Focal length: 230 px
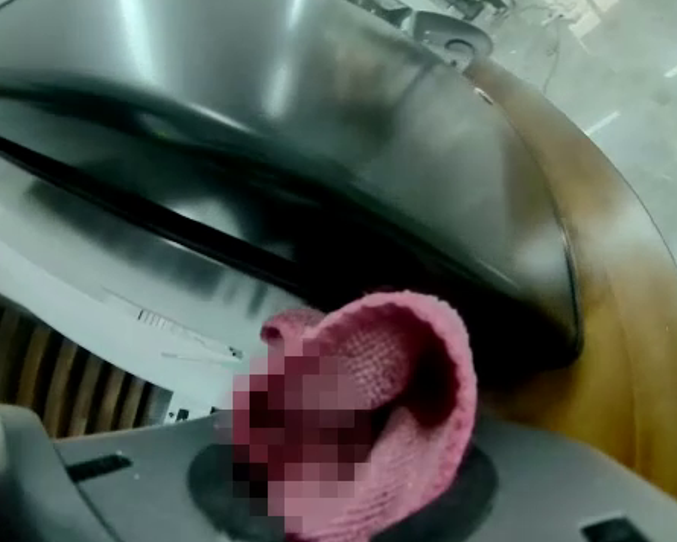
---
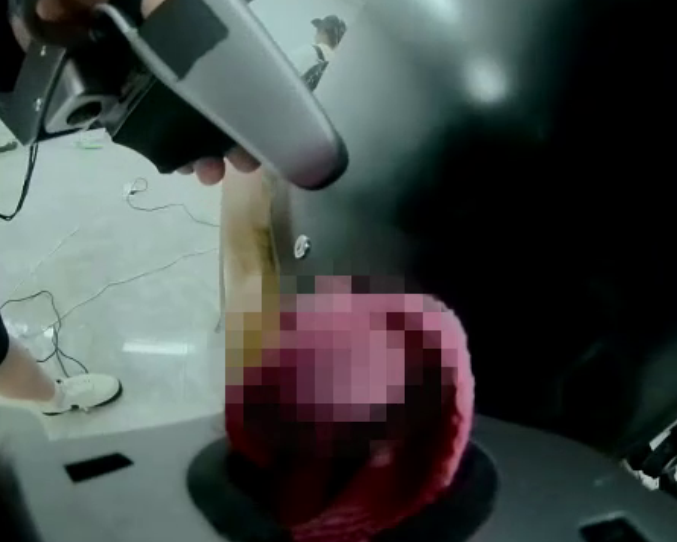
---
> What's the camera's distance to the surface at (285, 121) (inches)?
2.7 in
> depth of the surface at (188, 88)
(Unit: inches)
2.2 in
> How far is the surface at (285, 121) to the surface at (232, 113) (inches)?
0.7 in
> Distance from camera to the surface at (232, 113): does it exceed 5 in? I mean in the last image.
no
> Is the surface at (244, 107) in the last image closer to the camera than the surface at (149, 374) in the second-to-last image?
yes
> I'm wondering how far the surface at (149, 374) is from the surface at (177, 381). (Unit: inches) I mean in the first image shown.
5.2 in
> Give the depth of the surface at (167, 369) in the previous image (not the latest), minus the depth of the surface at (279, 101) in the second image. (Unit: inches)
31.0 in
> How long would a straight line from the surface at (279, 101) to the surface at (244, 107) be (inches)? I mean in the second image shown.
0.5 in
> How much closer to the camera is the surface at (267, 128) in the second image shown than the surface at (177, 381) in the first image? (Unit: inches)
30.7 in
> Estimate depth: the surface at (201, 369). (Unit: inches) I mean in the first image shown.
39.5 in
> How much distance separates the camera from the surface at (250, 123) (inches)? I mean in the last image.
2.7 in
